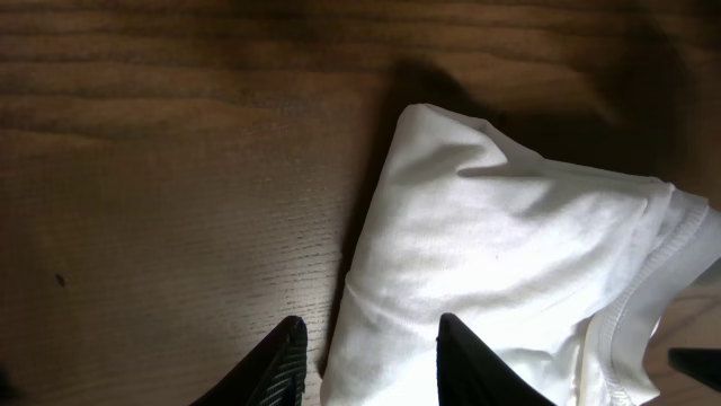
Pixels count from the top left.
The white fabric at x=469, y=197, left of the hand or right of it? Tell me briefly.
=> Right, judging by the image.
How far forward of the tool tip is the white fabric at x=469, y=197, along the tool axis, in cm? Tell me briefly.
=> Approx. 8.1 cm.
